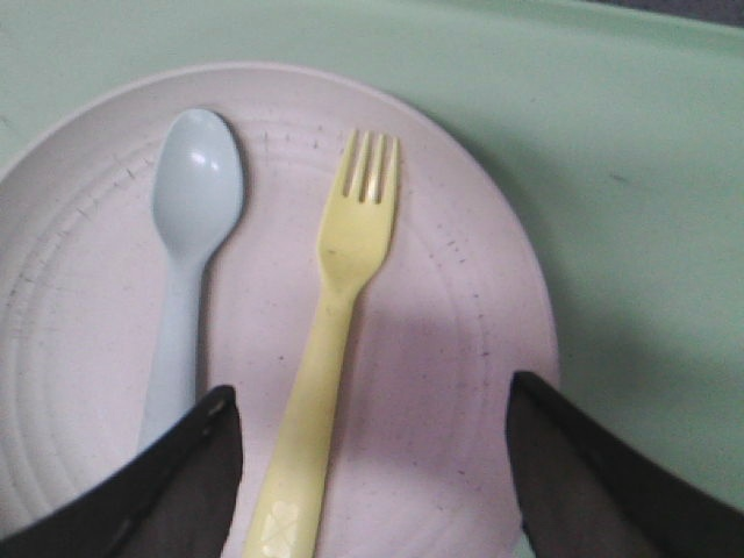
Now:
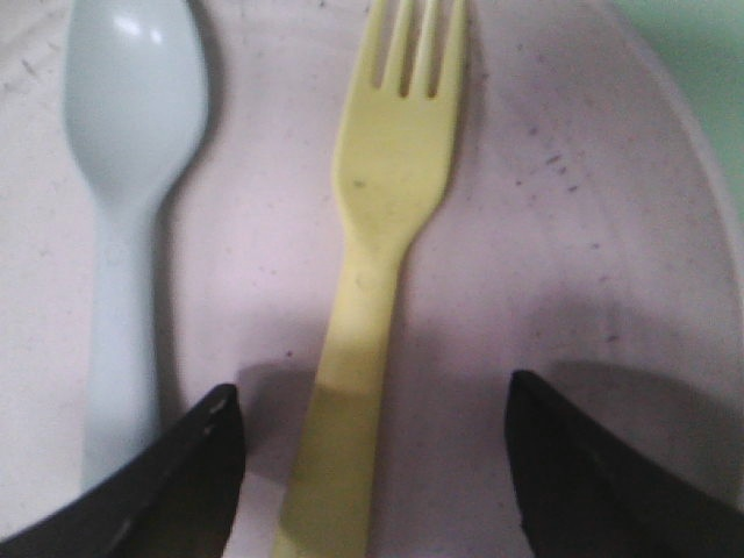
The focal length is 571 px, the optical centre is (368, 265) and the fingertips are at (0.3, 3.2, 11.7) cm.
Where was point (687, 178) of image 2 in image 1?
[519, 256]
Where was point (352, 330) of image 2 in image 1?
[322, 342]
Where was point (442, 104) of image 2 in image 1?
[384, 207]
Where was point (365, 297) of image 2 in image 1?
[331, 321]
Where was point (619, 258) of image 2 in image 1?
[488, 304]
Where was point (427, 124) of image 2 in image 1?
[375, 218]
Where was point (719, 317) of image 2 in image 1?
[539, 337]
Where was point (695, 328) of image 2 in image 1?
[529, 344]
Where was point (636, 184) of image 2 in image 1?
[496, 259]
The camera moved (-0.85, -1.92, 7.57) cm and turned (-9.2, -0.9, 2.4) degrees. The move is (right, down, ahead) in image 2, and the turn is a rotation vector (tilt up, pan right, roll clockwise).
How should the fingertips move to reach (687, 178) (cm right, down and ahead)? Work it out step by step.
Match in image 1: (519, 256)
Lens distortion: small
Corrected for the turn = (519, 256) rotated by (9.2, 0.9, -2.4) degrees = (529, 156)
Parallax in x = 529 - 687 = -158 px
Pixels from centre = 529 - 368 = 161 px
Depth = (focal length · move right - pixels from centre · move ahead) / parallax = (571 · (-0.85) - 161 · 7.57) / (-158) = (-485.35 - 1218.77) / (-158) = -1704.12 / (-158) = 10.8 cm
Right of the camera = (x - centre x) · depth / focal length = (687 - 368) · 10.8 / 571 = 6.0 cm
Down from the camera = (y - centre y) · depth / focal length = (178 - 265) · 10.8 / 571 = -1.6 cm
From the fingertips = (right, down, depth) - fingertips = (6.0, -1.6, 10.8) - (0.3, 3.2, 11.7) = (5.7, -4.8, -0.9) cm
Between the fingers? no
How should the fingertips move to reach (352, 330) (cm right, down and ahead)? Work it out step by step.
Match in image 1: (322, 342)
Lens distortion: small
Corrected for the turn = (322, 342) rotated by (9.2, 0.9, -2.4) degrees = (333, 251)
Parallax in y = 251 - 330 = -79 px
Pixels from centre = 251 - 265 = -14 px
Depth = (focal length · move down - pixels from centre · move ahead) / parallax = (571 · (-1.92) - (-14) · 7.57) / (-79) = (-1096.32 - (-105.98)) / (-79) = -990.34 / (-79) = 12.5 cm
Right of the camera = (x - centre x) · depth / focal length = (352 - 368) · 12.5 / 571 = -0.4 cm
Down from the camera = (y - centre y) · depth / focal length = (330 - 265) · 12.5 / 571 = 1.4 cm
From the fingertips = (right, down, depth) - fingertips = (-0.4, 1.4, 12.5) - (0.3, 3.2, 11.7) = (-0.7, -1.8, 0.8) cm
Between the fingers? no
